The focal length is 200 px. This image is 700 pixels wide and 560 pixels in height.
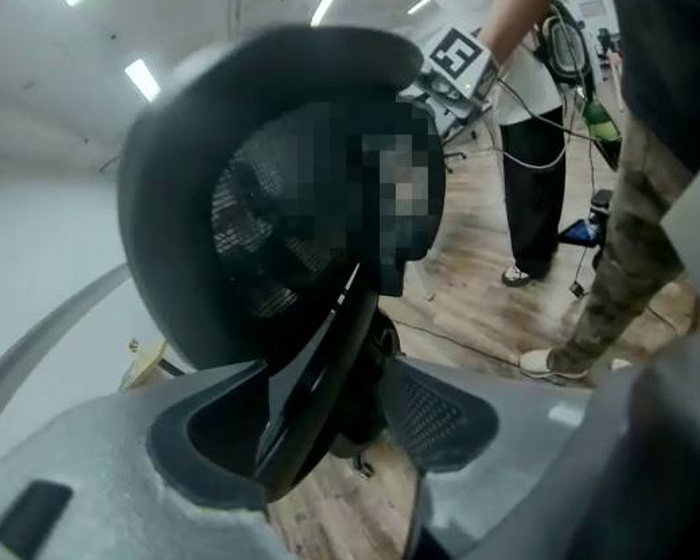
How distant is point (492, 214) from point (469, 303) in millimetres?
832

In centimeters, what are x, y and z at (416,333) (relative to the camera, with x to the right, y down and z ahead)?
(37.9, 30.4, 113.0)

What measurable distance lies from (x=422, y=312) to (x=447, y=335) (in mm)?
220

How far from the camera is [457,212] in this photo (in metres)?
1.62

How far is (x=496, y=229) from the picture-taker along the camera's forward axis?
50.56 inches

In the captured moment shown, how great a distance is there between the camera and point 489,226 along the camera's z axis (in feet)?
4.37

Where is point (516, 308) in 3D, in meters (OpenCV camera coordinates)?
(0.847, 0.158, 0.896)

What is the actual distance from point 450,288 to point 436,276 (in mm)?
146

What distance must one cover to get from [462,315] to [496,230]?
0.72 metres

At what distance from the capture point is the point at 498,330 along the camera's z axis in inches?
34.90

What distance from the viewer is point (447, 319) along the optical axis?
1083mm

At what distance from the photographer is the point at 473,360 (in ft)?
2.86

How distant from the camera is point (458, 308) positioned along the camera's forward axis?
3.565 feet

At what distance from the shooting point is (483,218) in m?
1.41

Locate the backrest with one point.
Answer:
(275, 191)
